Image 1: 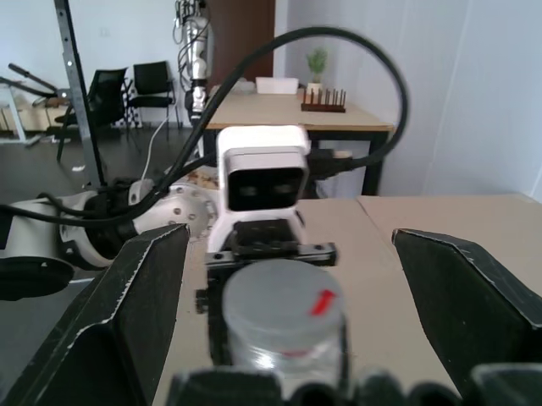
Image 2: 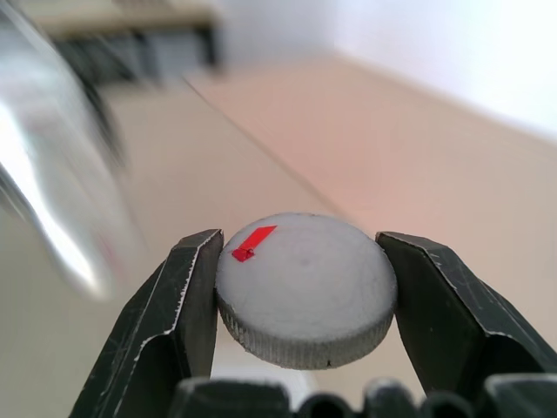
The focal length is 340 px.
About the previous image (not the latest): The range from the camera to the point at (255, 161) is 16.5 centimeters.
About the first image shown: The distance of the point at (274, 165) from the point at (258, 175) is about 1.0 centimeters.
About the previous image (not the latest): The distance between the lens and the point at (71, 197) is 27.7 centimeters.
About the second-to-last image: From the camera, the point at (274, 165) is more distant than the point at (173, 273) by 7.6 centimeters.
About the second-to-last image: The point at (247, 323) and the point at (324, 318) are 2.8 centimeters apart.
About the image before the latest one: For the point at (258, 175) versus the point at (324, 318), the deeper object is the point at (258, 175).
